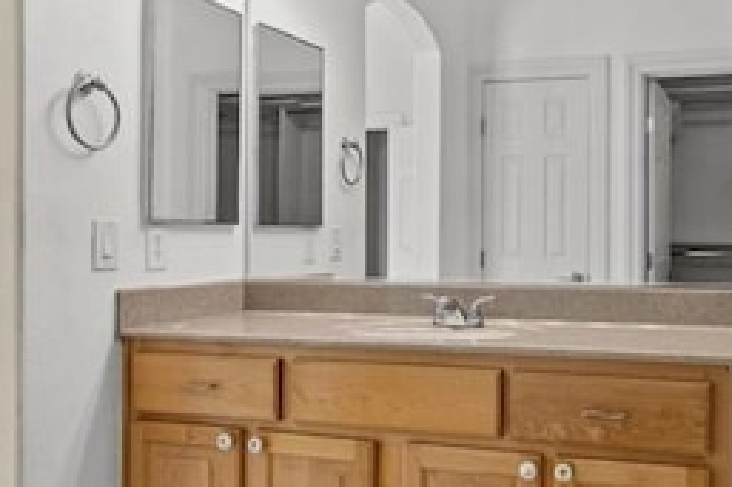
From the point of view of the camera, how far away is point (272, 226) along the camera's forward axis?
308 cm

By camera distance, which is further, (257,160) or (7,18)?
(257,160)

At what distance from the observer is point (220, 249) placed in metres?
2.96

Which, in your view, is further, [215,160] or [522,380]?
[215,160]

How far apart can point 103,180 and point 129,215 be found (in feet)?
0.42

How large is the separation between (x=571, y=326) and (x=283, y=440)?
79 centimetres

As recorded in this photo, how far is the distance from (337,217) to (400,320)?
38 centimetres

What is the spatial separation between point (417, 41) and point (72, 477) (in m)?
1.47

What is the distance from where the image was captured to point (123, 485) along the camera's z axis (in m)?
2.54

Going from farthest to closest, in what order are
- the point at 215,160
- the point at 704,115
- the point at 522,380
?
1. the point at 215,160
2. the point at 704,115
3. the point at 522,380

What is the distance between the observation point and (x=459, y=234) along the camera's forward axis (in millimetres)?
2792

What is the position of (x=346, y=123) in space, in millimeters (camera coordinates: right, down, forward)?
(-50, -356, 2974)

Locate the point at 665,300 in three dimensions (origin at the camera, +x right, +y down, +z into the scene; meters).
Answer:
(0.78, 0.15, 2.50)

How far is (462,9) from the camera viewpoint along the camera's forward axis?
9.15 ft

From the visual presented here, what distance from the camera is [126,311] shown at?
2.54 m

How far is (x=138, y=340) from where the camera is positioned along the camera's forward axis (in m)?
2.53

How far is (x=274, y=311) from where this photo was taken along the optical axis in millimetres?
3023

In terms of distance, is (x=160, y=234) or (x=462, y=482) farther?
(x=160, y=234)

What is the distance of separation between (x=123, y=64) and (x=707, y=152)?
4.88ft

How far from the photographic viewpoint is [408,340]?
2211 millimetres

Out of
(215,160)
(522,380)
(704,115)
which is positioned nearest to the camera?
(522,380)

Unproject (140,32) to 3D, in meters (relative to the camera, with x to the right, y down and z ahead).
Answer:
(-0.56, -0.54, 2.62)

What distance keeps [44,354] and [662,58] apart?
165 cm
